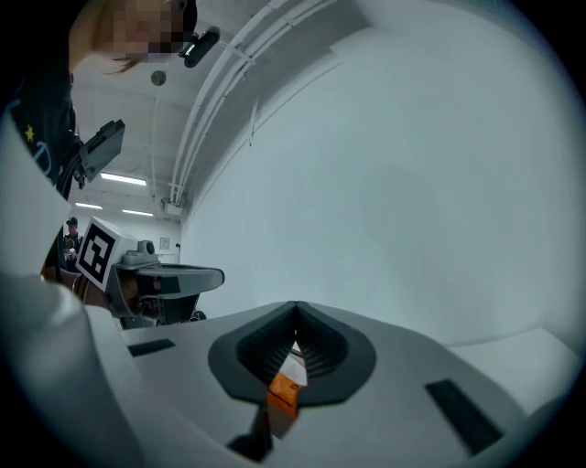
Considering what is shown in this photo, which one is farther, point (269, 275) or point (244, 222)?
point (244, 222)

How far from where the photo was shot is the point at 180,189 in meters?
2.97

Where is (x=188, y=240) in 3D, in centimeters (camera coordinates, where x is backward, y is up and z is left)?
(-248.1, -13.0, 226.8)

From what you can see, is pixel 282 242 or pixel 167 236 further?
pixel 167 236

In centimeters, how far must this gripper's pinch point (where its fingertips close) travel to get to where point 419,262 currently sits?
43.6

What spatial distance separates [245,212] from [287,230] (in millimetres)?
494

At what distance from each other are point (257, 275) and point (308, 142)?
0.83 meters

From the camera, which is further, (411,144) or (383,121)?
(383,121)

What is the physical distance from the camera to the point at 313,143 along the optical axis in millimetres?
635

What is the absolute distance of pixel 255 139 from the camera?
1.07 metres

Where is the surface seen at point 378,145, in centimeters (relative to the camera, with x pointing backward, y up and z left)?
(-42.2, 33.6, -31.1)

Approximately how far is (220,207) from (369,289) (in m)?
1.56

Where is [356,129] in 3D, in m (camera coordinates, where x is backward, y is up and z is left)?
(-0.480, 0.453, -0.260)

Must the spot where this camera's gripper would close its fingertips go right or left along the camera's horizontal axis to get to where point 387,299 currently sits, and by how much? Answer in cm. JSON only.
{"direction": "right", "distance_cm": 30.4}

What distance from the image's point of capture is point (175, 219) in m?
3.97

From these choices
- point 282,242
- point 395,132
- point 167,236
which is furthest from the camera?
point 167,236

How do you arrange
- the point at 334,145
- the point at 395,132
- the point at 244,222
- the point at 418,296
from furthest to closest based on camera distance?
the point at 244,222, the point at 334,145, the point at 395,132, the point at 418,296

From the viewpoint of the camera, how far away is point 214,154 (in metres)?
2.00

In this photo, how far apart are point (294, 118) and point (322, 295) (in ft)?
3.45

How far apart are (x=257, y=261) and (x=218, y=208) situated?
998 mm

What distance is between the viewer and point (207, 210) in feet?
5.74

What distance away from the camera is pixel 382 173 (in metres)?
0.42

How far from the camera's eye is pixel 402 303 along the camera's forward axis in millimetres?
343

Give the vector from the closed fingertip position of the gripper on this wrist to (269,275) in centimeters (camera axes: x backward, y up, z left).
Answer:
(-64.9, -17.9, 14.1)

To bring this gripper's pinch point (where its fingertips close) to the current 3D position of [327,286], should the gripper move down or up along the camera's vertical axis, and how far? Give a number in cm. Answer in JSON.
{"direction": "down", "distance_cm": 15.4}

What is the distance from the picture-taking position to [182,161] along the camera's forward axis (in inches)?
82.14

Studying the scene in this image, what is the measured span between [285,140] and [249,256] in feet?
2.66
